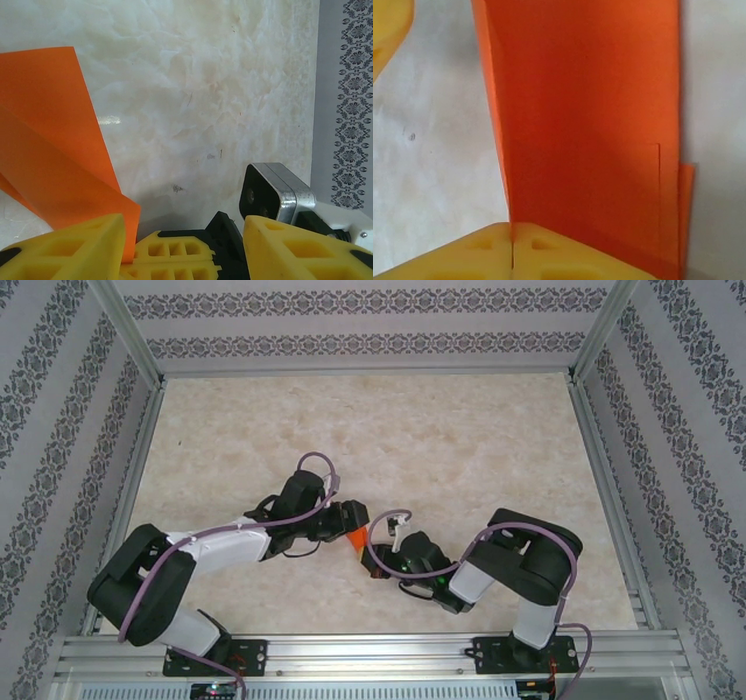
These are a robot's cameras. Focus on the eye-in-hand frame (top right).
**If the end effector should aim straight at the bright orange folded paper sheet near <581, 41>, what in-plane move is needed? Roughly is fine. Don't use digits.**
Right by two centimetres; up by three centimetres

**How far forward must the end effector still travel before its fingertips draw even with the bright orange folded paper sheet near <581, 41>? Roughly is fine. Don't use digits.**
Four centimetres

